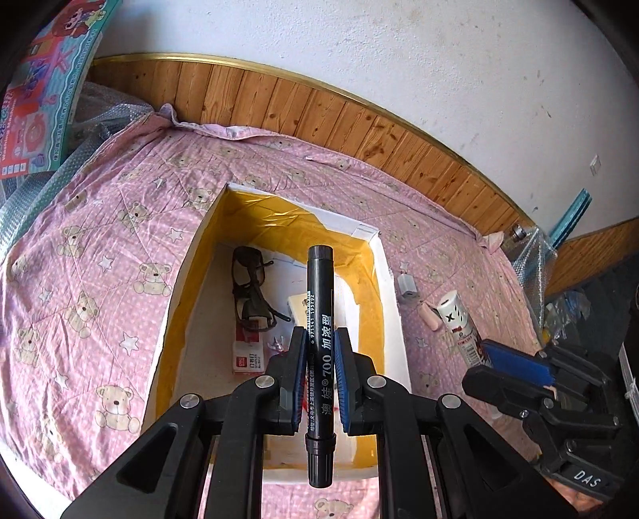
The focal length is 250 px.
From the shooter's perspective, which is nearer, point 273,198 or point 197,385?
point 197,385

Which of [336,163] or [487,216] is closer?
[336,163]

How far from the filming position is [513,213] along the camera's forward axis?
0.75 metres

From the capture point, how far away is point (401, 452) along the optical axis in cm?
4.8

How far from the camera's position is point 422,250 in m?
0.60

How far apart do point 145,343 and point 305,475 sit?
235 mm

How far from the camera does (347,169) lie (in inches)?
25.87

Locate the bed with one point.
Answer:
(100, 222)

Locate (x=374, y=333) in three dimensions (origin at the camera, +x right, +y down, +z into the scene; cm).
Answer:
(6.8, 7.7, 29.1)

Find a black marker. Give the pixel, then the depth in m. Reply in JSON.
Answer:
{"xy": [320, 340], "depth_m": 0.115}

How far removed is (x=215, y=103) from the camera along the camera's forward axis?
501mm

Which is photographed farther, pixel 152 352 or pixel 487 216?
pixel 487 216

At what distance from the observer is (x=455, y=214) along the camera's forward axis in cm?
78.5

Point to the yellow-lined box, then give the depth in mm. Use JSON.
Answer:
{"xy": [389, 303], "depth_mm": 274}

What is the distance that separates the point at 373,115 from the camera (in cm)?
54.6

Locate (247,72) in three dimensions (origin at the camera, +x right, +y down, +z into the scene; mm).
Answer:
(-179, -496, 445)

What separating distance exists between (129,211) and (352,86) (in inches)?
22.65

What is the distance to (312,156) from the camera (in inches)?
24.60

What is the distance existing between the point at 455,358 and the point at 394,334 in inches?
10.90

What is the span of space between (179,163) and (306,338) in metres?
0.50
